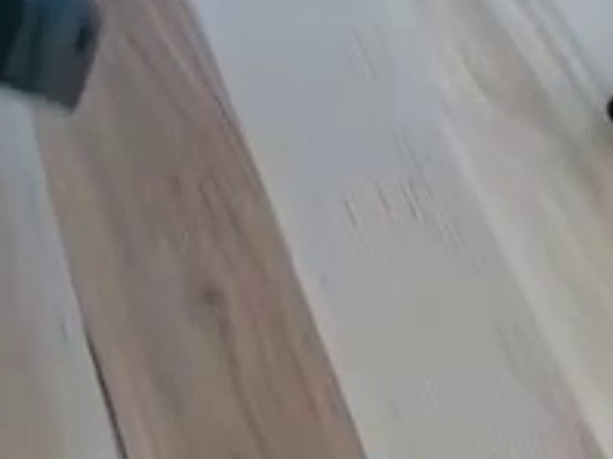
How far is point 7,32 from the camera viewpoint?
0.119m

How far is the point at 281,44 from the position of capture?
0.782ft

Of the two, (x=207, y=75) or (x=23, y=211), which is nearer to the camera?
(x=23, y=211)

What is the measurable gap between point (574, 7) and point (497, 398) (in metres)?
0.113

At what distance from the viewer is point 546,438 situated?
0.191m

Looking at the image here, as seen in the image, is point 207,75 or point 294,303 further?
point 207,75

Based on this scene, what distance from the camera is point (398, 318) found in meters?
0.200

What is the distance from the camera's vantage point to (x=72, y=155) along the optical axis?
21.0cm

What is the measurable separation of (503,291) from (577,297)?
0.015 meters

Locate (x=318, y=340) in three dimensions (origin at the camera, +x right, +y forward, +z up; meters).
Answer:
(0.002, 0.194, -0.022)

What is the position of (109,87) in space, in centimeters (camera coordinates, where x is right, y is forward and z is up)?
(-4.4, 22.2, 3.1)

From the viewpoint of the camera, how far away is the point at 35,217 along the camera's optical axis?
0.199m

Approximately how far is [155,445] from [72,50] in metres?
0.073

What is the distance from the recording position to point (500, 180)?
226mm

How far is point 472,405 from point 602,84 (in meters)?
0.093

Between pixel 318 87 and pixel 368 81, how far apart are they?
0.012 meters

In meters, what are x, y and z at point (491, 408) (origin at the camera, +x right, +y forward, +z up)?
(0.034, 0.192, -0.034)

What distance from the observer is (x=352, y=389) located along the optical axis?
189mm

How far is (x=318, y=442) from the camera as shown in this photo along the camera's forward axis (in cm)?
18.1

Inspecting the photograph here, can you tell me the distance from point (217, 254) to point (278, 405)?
0.035 m
